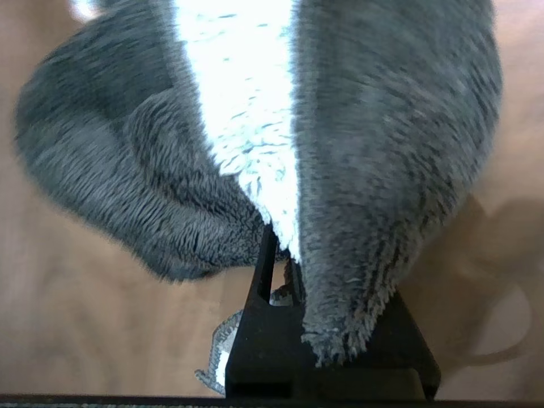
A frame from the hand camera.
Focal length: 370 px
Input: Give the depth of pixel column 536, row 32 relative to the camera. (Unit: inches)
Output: 4 inches
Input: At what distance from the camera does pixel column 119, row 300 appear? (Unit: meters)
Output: 0.21 meters
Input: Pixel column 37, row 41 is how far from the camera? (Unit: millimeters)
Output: 159 millimeters
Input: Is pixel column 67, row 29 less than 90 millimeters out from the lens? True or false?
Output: False
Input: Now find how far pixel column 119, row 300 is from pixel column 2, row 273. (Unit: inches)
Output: 4 inches
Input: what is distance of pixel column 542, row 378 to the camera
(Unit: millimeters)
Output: 132 millimeters
